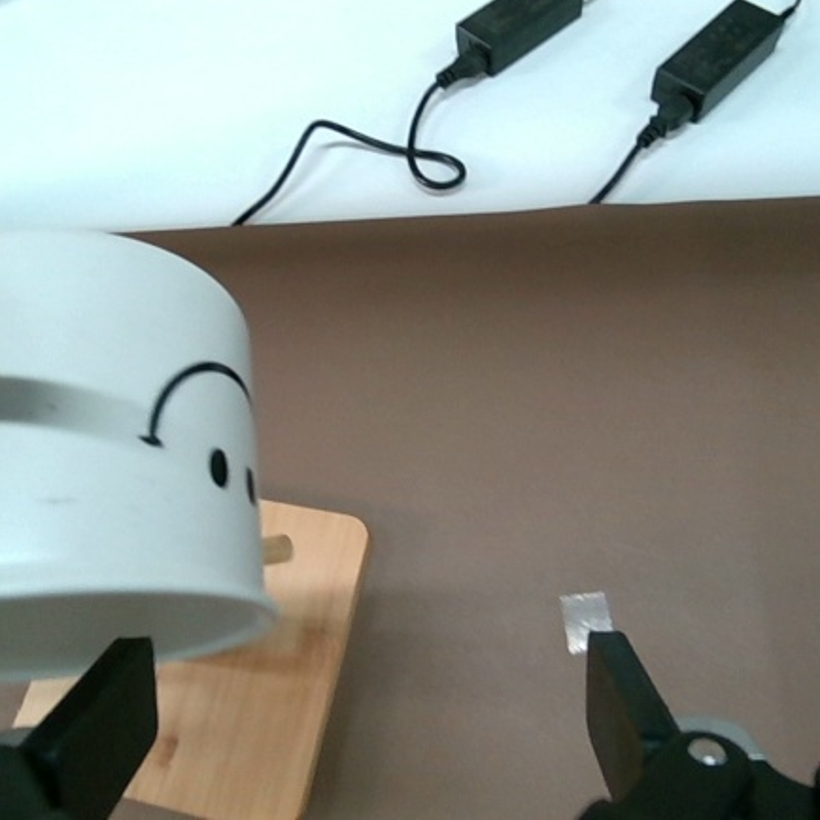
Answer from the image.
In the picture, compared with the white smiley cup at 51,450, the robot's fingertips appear lower.
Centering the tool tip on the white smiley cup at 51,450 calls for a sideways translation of 6.0 cm left.
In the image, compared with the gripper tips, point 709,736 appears lower.
